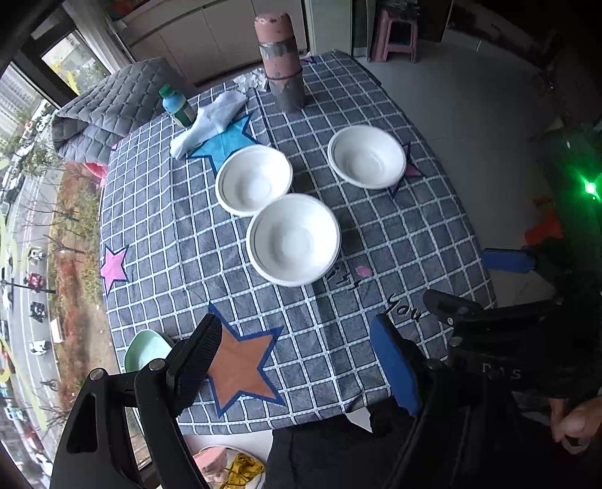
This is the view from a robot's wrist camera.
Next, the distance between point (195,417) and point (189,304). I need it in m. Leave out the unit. 0.215
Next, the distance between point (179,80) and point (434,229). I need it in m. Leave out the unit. 1.169
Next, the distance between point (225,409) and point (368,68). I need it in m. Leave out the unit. 1.819
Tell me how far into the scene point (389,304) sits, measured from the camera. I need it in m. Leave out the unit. 0.327
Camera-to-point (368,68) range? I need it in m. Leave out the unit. 1.113
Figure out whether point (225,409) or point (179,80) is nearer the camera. point (225,409)
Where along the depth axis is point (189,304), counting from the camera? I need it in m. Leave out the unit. 0.362
